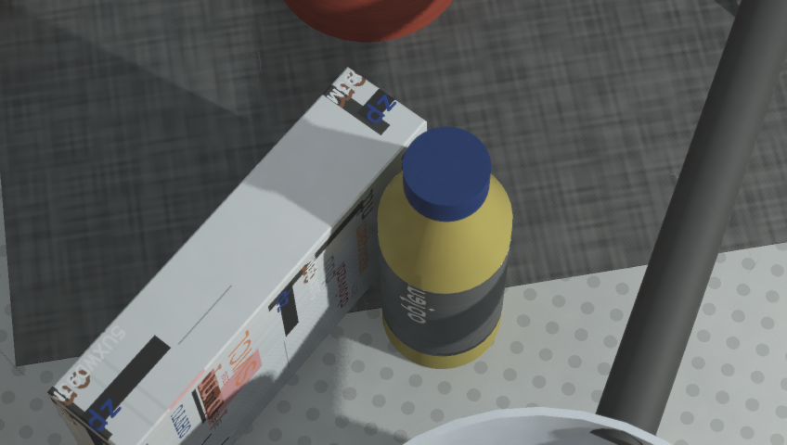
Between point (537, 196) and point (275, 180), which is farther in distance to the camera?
point (537, 196)

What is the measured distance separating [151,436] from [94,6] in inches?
9.84

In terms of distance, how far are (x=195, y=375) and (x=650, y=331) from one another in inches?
6.23

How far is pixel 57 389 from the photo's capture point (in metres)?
0.59

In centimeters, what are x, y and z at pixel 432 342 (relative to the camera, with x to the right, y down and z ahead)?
(1.5, 4.7, 65.9)

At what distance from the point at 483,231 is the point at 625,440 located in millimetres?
87

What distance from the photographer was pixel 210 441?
0.65m

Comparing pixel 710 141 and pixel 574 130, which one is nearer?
pixel 710 141

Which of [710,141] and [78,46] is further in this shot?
[78,46]

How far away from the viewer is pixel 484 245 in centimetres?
59.7

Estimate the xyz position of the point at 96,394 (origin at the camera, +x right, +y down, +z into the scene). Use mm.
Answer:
(-103, 60, 588)

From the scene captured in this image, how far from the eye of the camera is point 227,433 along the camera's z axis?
65.8cm

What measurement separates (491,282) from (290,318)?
0.08 m

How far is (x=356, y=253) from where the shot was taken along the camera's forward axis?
65.8 centimetres

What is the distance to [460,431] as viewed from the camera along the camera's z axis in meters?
0.58

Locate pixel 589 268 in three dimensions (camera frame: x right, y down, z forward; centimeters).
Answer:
(8.1, 1.9, 70.4)

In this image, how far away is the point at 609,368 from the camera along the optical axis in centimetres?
68.6

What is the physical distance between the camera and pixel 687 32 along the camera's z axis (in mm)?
751

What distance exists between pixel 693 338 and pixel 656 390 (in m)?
0.12

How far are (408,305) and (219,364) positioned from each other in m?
0.08

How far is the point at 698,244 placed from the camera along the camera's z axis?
0.59 meters
